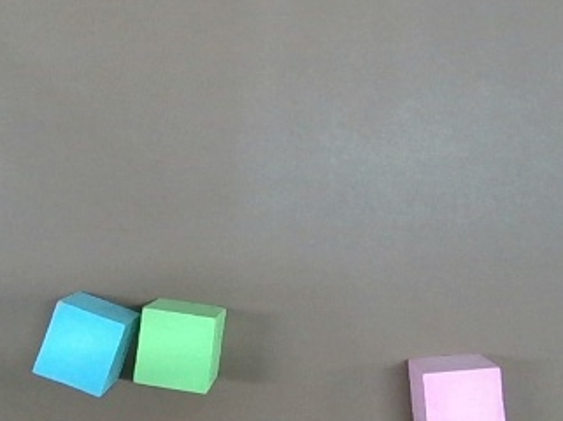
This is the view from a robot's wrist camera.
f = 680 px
Not the length, the width: how wide is the blue block located at (88, 334)? I need it in inches. Return JSON.
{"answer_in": 2.6}
Work out how far the green block located at (178, 332) is from the camera's viewpoint. I need it in inches. Return JSON.
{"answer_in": 21.0}
How far is the blue block located at (88, 334) located from the pink block located at (455, 390)? I need it in inches. Return JSON.
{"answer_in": 11.5}
